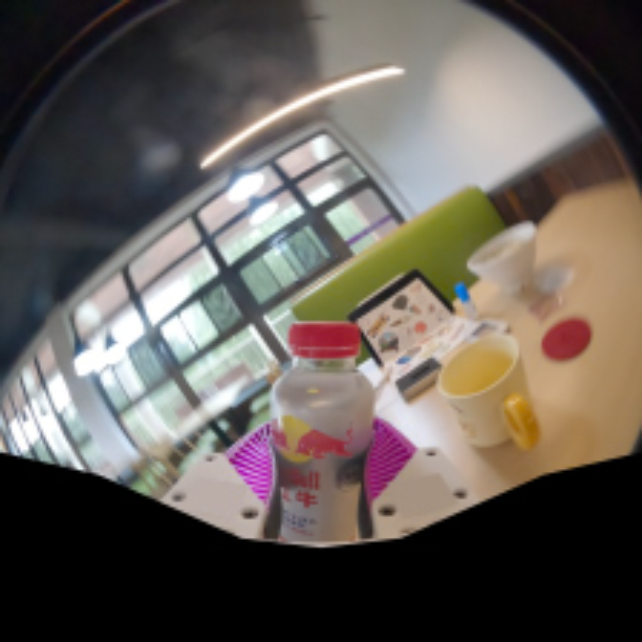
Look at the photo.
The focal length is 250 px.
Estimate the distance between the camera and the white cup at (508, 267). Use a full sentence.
From the lens, the white cup at (508, 267) is about 1.3ft away.
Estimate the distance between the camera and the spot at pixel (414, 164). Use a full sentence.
From the lens, the spot at pixel (414, 164) is about 7.4ft away.
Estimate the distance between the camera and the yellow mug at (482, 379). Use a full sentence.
From the lens, the yellow mug at (482, 379) is about 0.8ft away.
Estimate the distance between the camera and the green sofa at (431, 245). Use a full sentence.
From the lens, the green sofa at (431, 245) is about 4.0ft away.
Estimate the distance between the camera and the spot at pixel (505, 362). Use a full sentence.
From the lens, the spot at pixel (505, 362) is about 0.7ft away.
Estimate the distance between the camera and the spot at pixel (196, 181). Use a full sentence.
From the lens, the spot at pixel (196, 181) is about 8.7ft away.
